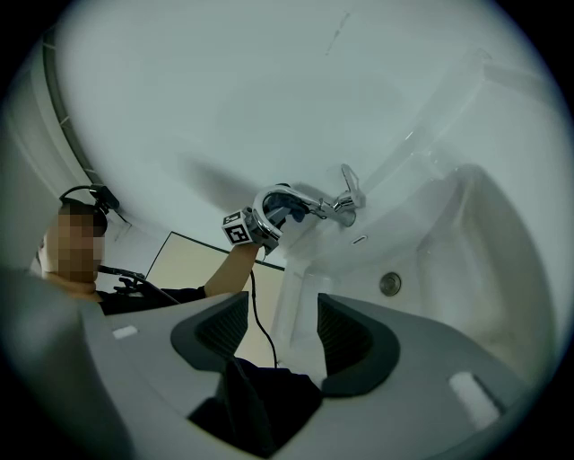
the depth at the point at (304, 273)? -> 57.5 cm
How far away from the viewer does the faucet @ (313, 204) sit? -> 34.2 cm
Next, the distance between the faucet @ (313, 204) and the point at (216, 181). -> 36.4 cm
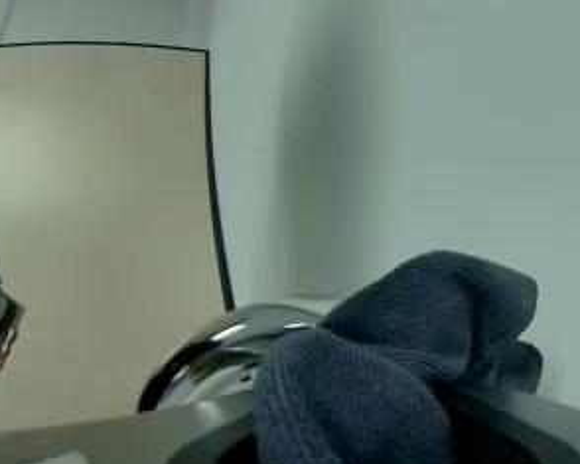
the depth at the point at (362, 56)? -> 26.9 cm
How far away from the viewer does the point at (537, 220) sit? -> 12.7 cm
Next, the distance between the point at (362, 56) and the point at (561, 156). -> 22.3 cm
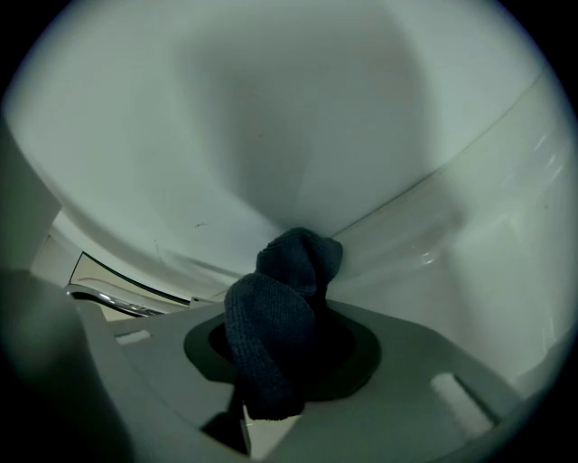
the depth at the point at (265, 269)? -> 10.8 cm
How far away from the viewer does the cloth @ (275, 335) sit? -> 7.0 cm
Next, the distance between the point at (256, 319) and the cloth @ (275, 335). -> 1.6 cm
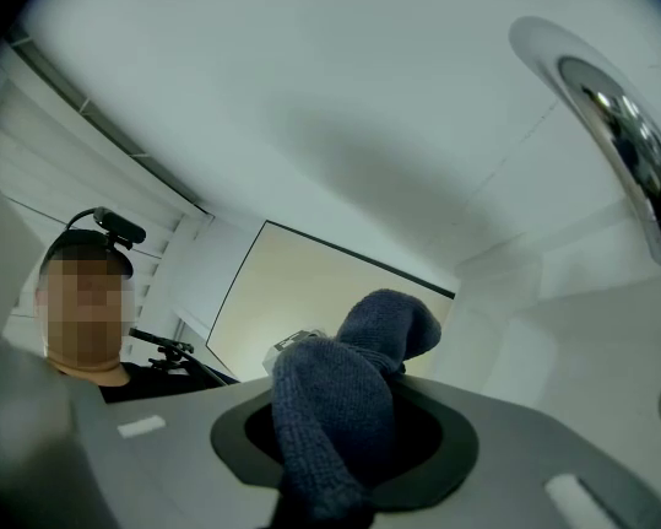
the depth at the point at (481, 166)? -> 20.4 cm
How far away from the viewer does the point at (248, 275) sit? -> 107.9 cm
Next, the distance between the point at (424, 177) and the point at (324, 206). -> 38.2 cm
